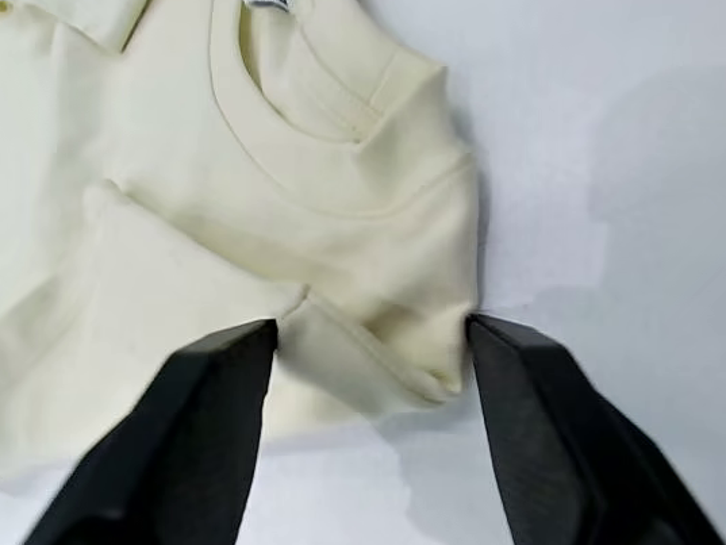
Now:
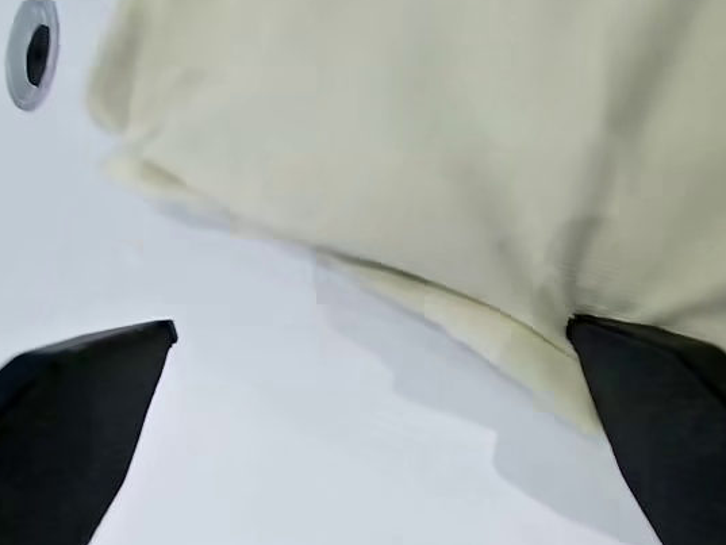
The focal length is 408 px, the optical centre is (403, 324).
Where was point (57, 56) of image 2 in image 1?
out of view
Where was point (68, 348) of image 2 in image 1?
on the gripper
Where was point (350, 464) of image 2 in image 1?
out of view
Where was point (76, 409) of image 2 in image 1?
on the gripper
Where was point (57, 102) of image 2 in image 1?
out of view
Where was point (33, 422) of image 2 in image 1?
on the gripper
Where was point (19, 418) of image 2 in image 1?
on the gripper
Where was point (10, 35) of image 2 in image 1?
out of view
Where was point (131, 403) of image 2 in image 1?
on the gripper
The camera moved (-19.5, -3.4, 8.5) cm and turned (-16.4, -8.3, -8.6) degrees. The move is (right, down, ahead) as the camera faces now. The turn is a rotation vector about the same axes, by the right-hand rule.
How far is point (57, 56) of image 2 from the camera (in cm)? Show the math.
Same point in image 1: out of view, so can't triangulate
Estimated depth ≈ 22.0 cm
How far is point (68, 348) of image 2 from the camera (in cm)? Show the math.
Same point in image 1: it moves with the camera, so can't triangulate
Estimated depth ≈ 7.0 cm
